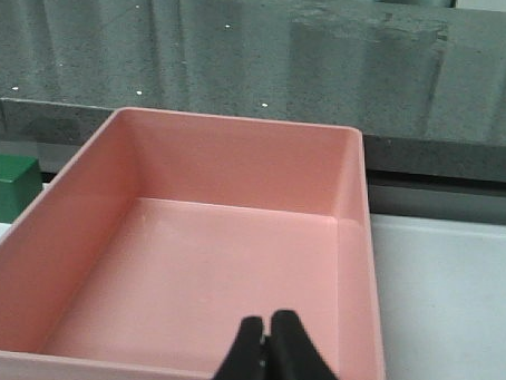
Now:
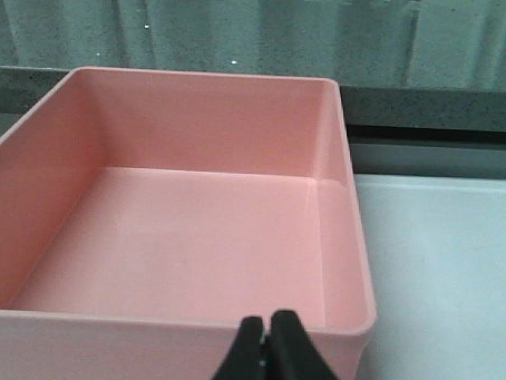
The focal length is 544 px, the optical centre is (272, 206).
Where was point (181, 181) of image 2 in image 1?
[209, 215]
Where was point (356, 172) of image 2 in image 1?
[375, 213]
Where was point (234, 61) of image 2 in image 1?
[265, 104]
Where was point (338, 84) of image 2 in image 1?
[361, 133]
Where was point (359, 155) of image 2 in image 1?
[380, 196]
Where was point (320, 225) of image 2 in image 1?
[339, 267]
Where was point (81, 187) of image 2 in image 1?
[118, 219]
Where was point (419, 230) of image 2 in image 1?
[433, 275]
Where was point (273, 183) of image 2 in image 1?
[296, 221]
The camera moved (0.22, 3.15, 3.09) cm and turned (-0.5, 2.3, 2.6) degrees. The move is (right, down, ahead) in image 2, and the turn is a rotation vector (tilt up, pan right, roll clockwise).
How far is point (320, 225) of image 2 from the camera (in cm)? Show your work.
Match in image 1: (339, 267)
Lens distortion: small
Without the rotation = (339, 267) rotated by (0.5, -2.3, -2.6) degrees = (319, 259)
Shift in y = 259 − 225 = 34 px
Pixels from centre = 259 − 206 = 53 px
Depth = (focal length × move down − pixels from centre × move ahead) ÷ shift = (544 × 3.15 − 53 × 3.09) ÷ 34 = (1713.6 − 163.77) ÷ 34 = 1549.83 ÷ 34 = 45.6 cm
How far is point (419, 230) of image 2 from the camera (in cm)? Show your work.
Match in image 1: (433, 275)
Lens distortion: small
Without the rotation = (433, 275) rotated by (0.5, -2.3, -2.6) degrees = (412, 263)
Shift in y = 263 − 230 = 33 px
Pixels from centre = 263 − 206 = 57 px
Depth = (focal length × move down − pixels from centre × move ahead) ÷ shift = (544 × 3.15 − 57 × 3.09) ÷ 33 = (1713.6 − 176.13) ÷ 33 = 1537.47 ÷ 33 = 46.6 cm
